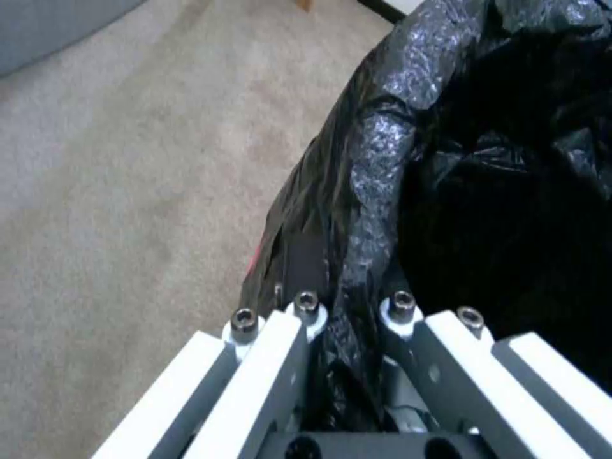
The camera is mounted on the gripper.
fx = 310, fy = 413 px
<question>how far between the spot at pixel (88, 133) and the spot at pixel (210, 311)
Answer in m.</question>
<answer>0.320 meters</answer>
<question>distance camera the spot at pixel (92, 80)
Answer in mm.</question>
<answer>586 millimeters</answer>
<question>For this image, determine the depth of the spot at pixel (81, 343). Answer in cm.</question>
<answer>37.6 centimeters</answer>
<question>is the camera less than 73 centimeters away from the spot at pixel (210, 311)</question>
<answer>yes</answer>
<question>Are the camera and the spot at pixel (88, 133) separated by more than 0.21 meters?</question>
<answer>yes</answer>
